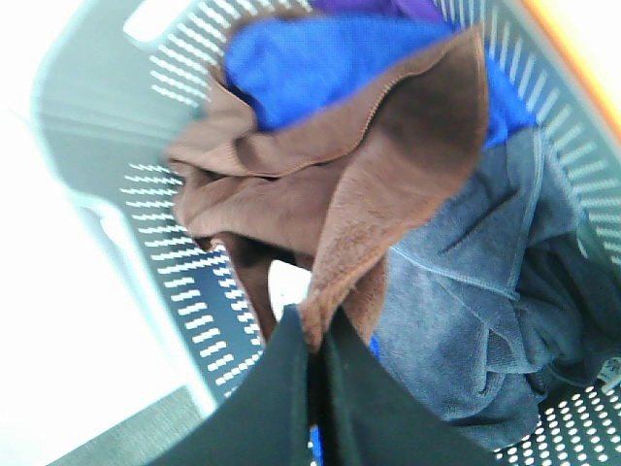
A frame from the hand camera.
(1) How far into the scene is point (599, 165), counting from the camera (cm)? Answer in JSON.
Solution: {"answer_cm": 24.7}
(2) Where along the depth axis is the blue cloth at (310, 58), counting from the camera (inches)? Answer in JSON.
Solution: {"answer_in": 14.4}
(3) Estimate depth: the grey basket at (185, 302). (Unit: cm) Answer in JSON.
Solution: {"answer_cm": 33.1}
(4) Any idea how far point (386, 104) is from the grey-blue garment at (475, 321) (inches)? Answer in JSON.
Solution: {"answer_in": 6.5}
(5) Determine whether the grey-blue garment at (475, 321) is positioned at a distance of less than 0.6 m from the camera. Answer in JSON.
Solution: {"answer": true}
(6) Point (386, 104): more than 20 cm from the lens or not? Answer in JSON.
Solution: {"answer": true}
